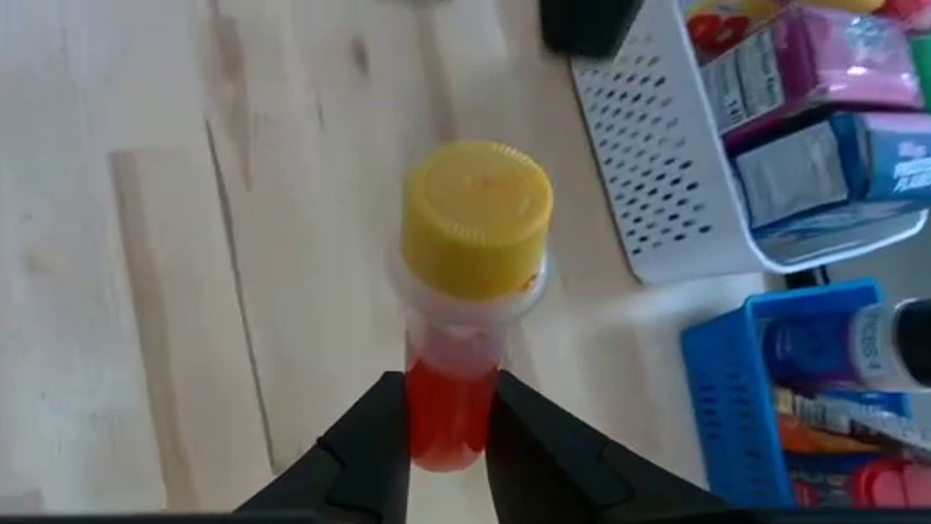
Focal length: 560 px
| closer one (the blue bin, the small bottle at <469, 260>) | small bottle |
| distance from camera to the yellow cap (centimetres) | 6 |
